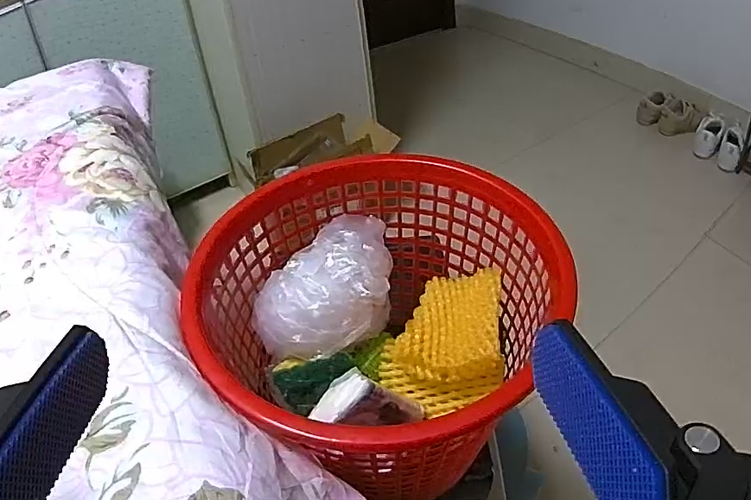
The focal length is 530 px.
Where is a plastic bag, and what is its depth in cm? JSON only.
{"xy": [327, 300], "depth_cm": 29.0}
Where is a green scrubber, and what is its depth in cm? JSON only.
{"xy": [303, 382], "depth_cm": 29.1}
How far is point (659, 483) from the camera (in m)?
0.055
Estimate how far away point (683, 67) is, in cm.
150.2
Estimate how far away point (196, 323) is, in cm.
24.8
